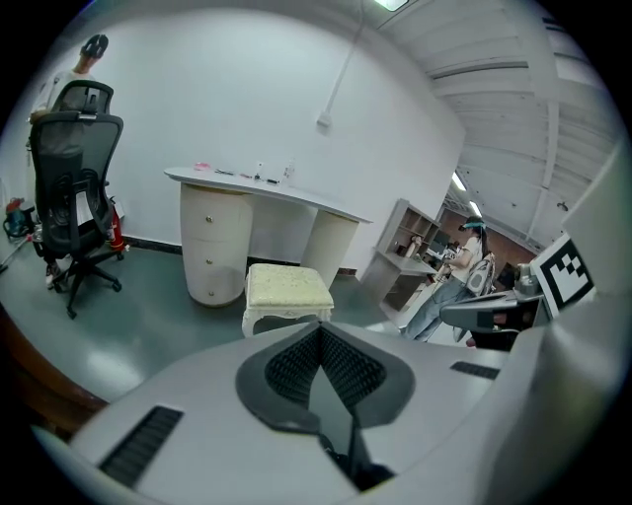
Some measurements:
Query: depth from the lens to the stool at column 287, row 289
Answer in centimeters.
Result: About 57 cm.
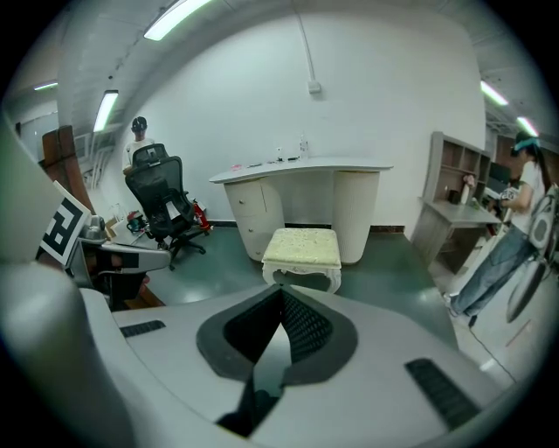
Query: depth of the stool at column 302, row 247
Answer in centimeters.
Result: About 59 cm.
